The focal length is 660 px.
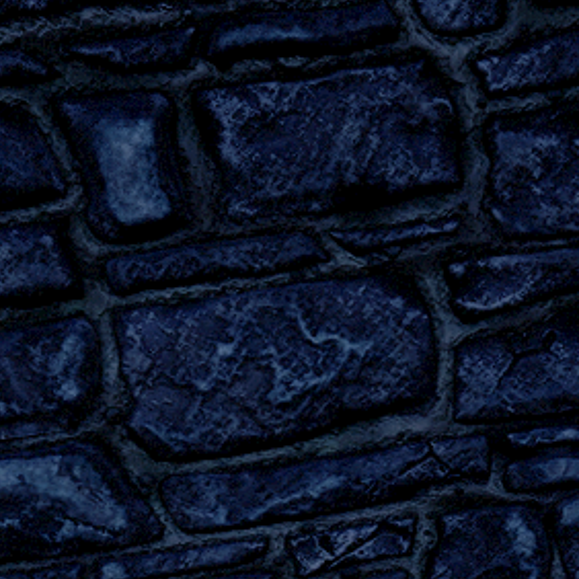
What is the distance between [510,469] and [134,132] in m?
1.47

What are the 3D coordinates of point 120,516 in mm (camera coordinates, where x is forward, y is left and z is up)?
(2257, 492, -666)

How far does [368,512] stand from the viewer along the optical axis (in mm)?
2177

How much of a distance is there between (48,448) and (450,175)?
1.42m

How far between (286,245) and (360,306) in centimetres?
27

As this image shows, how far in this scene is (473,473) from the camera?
207 centimetres

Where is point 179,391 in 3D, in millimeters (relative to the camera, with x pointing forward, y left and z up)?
(2020, 296, -271)

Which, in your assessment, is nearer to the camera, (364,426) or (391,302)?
(391,302)

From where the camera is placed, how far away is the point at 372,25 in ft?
4.83

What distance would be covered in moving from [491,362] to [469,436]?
26cm

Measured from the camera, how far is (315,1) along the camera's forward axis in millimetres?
1461

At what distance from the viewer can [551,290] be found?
176 centimetres

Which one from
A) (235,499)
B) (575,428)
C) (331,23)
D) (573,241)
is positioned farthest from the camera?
(235,499)

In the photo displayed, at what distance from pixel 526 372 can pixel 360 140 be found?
85 cm

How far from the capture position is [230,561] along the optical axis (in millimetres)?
2314

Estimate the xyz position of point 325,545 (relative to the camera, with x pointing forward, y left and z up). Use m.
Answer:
(2.25, -0.13, -0.79)

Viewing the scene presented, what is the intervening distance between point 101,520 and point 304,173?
1294 millimetres

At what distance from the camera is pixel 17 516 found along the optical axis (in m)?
2.29

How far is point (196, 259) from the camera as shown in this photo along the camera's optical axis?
1.82 meters

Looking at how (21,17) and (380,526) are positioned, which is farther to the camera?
(380,526)

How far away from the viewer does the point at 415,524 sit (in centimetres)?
219

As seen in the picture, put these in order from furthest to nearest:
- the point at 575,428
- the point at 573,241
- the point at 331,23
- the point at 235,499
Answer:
the point at 235,499, the point at 575,428, the point at 573,241, the point at 331,23

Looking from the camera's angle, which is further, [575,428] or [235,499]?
[235,499]
